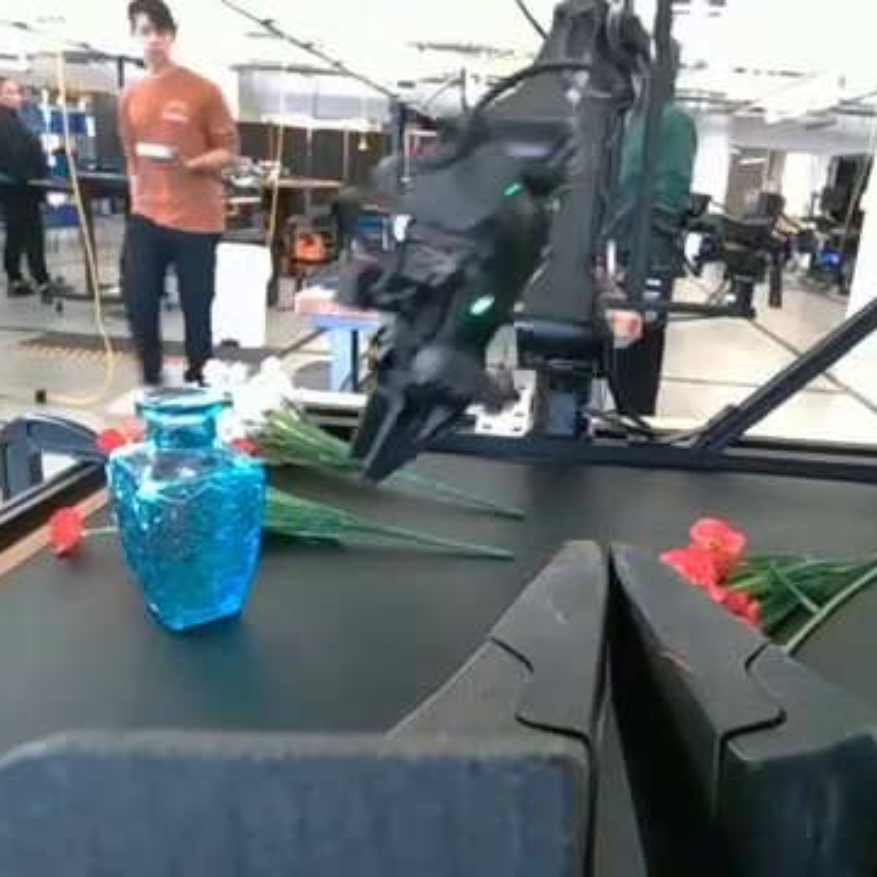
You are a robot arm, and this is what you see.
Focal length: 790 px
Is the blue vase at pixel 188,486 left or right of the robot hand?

left

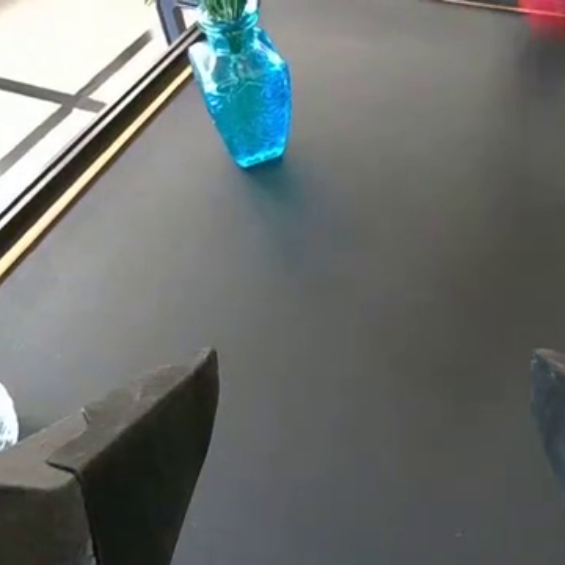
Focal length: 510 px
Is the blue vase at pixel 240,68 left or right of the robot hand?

left

